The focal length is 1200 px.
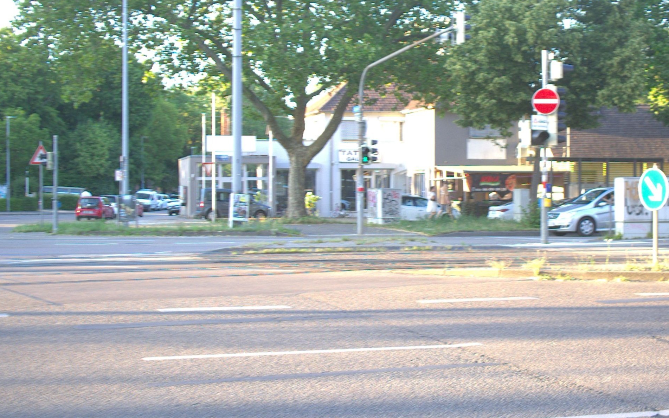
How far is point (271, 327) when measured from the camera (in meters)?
10.3

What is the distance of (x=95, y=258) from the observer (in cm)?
1739

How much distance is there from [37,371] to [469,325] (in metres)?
4.23

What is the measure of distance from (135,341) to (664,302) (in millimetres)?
5942

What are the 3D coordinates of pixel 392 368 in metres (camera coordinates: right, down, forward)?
(0.41, 1.11, 8.48)

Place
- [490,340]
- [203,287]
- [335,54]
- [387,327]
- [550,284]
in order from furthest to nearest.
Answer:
[335,54] → [550,284] → [203,287] → [387,327] → [490,340]

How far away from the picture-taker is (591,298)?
42.4 feet

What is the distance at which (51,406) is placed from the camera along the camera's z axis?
6988mm

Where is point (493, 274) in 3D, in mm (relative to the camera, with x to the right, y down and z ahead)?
(2068, 840, 15643)

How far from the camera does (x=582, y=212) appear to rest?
3775 centimetres

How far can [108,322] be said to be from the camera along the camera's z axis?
10.6m

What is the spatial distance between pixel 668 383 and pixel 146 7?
3770 cm

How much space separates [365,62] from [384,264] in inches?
1100

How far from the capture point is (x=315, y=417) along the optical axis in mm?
6799

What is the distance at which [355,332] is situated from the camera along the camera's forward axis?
10.2m

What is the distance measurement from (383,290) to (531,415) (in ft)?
21.2

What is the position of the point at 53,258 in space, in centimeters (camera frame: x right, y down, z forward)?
(-403, 71, 1726)

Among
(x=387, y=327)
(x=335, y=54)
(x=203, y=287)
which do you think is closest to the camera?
(x=387, y=327)

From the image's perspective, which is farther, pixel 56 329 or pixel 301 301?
pixel 301 301

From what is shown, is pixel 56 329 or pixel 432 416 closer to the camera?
pixel 432 416

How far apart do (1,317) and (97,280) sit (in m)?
3.32

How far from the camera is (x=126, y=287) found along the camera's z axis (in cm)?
1322

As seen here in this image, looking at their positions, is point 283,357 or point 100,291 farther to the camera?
point 100,291
